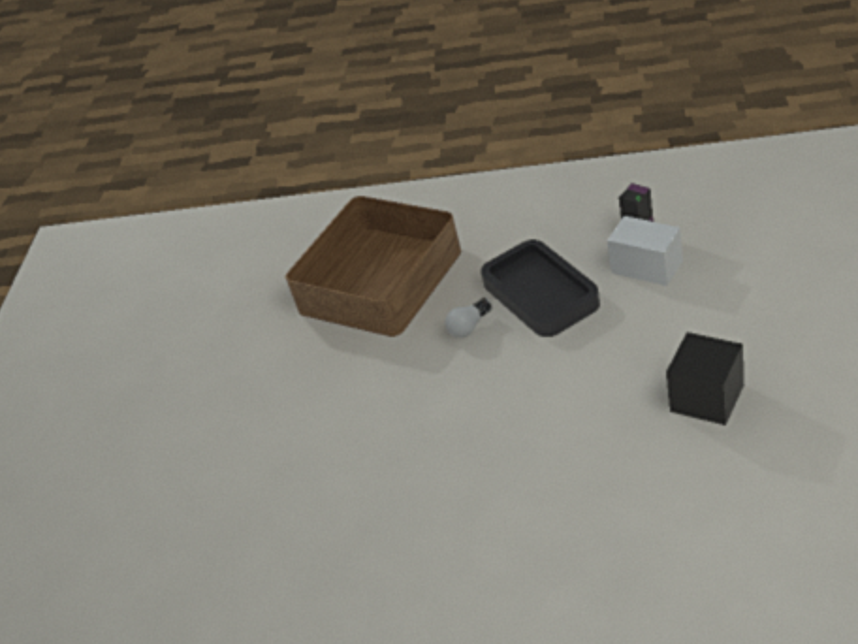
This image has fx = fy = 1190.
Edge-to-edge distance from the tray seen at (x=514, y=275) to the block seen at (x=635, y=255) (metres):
0.027 m
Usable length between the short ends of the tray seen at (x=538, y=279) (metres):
0.088 m
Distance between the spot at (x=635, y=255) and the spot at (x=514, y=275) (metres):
0.109 m
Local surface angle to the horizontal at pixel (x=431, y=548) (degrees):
0°
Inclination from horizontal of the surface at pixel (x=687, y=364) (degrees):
0°
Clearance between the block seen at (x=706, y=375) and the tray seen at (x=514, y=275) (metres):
0.107 m
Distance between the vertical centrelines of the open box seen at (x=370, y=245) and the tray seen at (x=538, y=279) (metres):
0.151 m
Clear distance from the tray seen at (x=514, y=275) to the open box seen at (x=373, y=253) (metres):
0.038 m
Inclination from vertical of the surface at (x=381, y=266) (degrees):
90°
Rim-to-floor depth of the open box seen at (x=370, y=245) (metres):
0.039 m
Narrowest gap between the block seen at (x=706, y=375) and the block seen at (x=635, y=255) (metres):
0.103 m
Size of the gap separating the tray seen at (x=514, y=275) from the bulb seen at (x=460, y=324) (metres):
0.014 m
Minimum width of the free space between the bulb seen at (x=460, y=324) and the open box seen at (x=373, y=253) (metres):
0.038 m
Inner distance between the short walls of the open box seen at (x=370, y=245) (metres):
0.120 m
